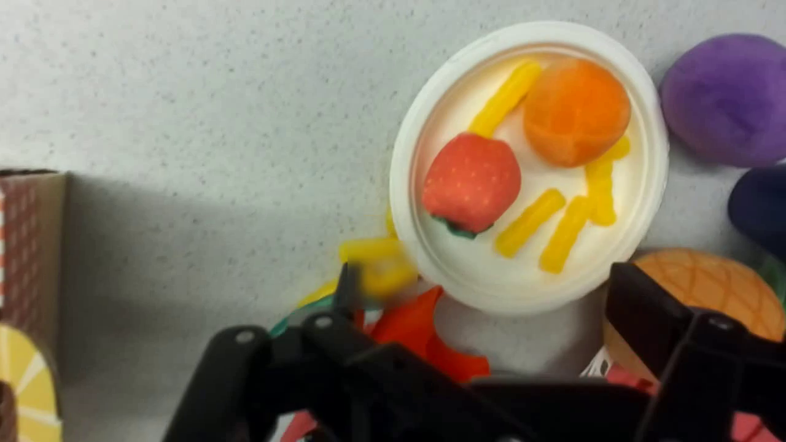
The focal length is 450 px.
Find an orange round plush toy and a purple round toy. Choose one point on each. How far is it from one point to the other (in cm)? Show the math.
Orange round plush toy: pixel (576, 113), depth: about 22.8 cm
Purple round toy: pixel (725, 102), depth: about 23.2 cm
Gap in the image plane: about 7.9 cm
Depth gap = 23.2 - 22.8 = 0.4 cm
Straight-line distance = sqrt(gap in the image plane^2 + depth gap^2) = sqrt(7.9^2 + 0.4^2) = 7.9 cm
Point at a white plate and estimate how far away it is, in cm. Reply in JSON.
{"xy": [403, 172], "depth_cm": 25.5}
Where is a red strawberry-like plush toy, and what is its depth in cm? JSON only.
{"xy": [473, 178], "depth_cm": 22.9}
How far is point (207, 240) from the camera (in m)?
0.266
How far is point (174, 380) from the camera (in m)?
0.288
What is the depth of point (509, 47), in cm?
24.2
